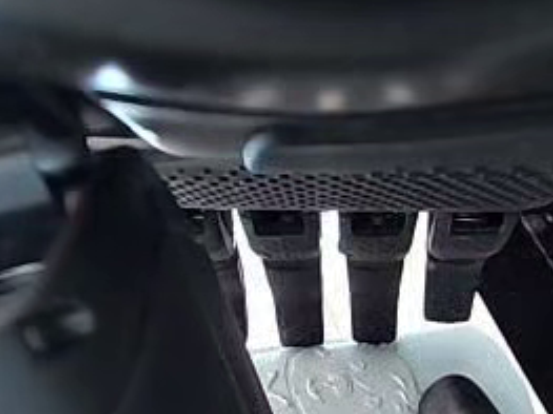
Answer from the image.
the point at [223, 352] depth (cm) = 6.5
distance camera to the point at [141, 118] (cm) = 6.0
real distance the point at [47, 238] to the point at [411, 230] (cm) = 9.5
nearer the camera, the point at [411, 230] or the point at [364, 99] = point at [364, 99]
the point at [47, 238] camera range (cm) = 5.5
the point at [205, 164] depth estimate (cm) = 7.7
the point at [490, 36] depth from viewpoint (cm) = 5.3
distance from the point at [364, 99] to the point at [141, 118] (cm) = 2.0
